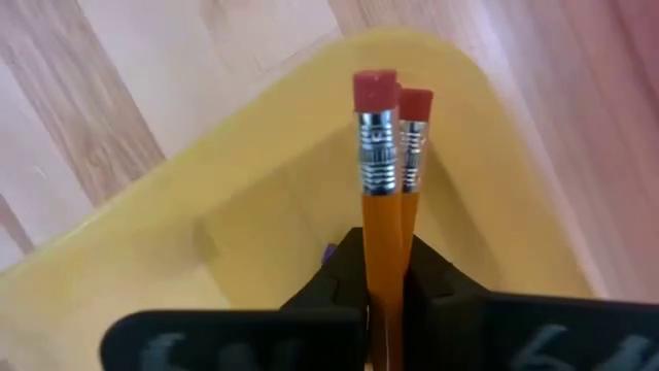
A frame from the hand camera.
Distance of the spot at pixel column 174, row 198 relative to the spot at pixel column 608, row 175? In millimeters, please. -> 154 millimeters
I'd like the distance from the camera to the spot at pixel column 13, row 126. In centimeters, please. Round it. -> 14 centimeters
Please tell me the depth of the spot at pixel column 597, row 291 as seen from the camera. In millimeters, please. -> 111 millimeters
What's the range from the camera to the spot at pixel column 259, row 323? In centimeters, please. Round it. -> 3 centimeters
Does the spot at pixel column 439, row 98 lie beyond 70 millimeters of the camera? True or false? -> true
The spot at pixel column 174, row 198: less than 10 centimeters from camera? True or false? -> false
